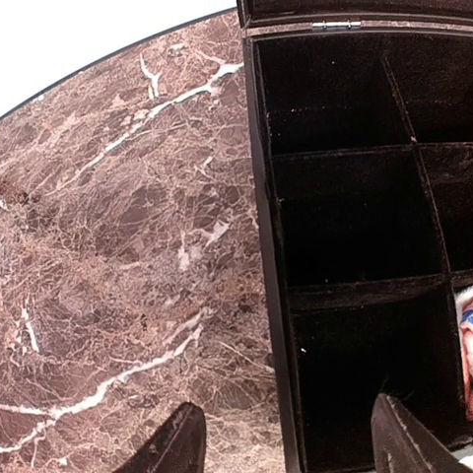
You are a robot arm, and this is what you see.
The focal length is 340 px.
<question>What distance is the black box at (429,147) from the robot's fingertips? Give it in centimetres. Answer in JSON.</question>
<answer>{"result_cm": 15.6}</answer>
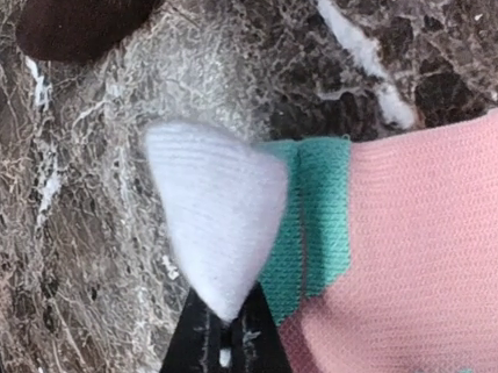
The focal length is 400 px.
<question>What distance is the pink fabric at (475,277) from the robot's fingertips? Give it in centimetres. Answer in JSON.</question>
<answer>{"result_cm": 5.3}</answer>
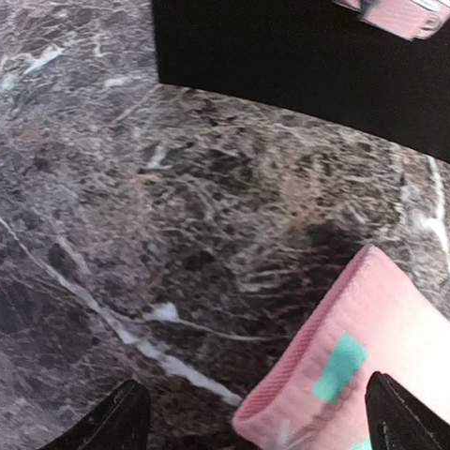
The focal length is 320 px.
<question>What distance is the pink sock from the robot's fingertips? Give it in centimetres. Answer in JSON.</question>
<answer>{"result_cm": 5.0}</answer>
